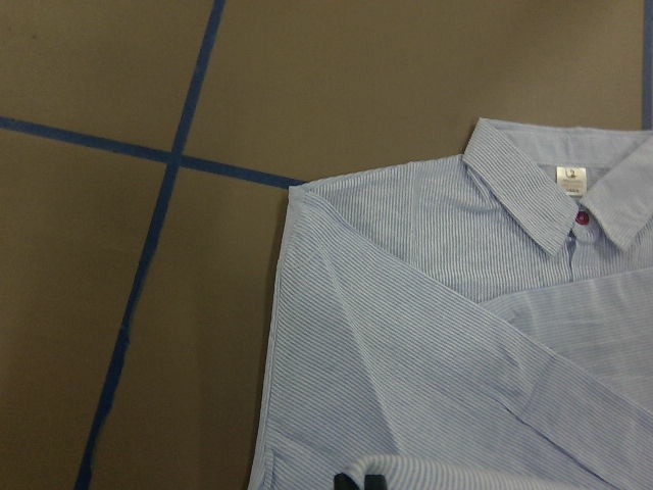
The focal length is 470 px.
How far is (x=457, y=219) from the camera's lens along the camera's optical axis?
0.382 m

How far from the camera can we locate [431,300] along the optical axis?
1.189 feet

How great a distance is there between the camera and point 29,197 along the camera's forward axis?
36.9 centimetres

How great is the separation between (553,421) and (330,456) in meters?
0.168

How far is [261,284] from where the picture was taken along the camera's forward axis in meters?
0.368

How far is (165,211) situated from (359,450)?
0.234 m

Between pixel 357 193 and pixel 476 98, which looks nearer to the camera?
pixel 357 193

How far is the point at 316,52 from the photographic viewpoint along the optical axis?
41.4 centimetres

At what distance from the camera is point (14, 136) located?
37.9cm

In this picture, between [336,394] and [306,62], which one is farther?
[306,62]

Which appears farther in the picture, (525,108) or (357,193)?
(525,108)

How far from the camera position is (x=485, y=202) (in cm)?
38.9

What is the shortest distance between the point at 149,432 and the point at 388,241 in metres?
0.223

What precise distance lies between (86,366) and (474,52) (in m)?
0.413

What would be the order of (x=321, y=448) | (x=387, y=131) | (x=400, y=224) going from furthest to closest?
(x=387, y=131), (x=400, y=224), (x=321, y=448)

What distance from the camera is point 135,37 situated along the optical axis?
0.405 meters

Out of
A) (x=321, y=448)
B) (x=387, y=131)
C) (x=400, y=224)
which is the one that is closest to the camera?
(x=321, y=448)

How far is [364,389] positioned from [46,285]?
0.822 feet

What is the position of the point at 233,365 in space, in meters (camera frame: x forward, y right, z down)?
(0.353, -0.070, 0.088)

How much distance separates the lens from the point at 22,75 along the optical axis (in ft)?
1.282

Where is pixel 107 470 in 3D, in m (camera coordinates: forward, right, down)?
(0.332, -0.154, 0.156)

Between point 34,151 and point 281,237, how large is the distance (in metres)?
0.209

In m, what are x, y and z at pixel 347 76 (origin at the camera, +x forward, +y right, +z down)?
(0.411, 0.018, -0.149)
